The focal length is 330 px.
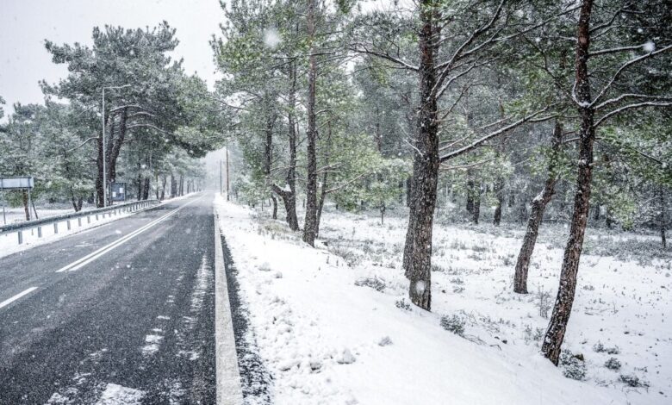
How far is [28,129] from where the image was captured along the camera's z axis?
35.9 m

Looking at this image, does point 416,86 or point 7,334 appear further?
point 416,86

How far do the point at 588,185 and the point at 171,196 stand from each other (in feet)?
234

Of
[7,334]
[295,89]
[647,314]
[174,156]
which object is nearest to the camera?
[7,334]

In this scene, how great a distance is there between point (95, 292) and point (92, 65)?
70.7 ft

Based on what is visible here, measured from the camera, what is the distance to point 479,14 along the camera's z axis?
6320 millimetres

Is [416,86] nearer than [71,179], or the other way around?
[416,86]

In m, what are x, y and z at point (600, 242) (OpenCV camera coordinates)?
(14.78, 2.24, 18.61)

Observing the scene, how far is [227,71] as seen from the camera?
14.5 meters

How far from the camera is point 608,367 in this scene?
6383 millimetres

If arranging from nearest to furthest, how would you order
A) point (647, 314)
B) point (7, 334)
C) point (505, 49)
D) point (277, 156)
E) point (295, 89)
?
point (7, 334), point (505, 49), point (647, 314), point (295, 89), point (277, 156)

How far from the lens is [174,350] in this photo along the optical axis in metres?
3.88

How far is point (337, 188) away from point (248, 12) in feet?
27.2

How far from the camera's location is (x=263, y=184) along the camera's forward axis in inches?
677

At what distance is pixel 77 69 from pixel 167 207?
590 inches

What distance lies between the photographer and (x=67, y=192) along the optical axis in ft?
116

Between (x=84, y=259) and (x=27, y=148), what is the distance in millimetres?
31621

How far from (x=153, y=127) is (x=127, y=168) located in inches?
890

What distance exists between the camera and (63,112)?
128 feet

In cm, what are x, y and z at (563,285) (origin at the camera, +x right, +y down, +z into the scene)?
(395, 145, 580)

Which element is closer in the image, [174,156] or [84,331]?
[84,331]

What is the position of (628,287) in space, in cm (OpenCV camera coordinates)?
(950, 276, 1083)

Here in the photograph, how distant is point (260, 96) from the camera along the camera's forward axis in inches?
623
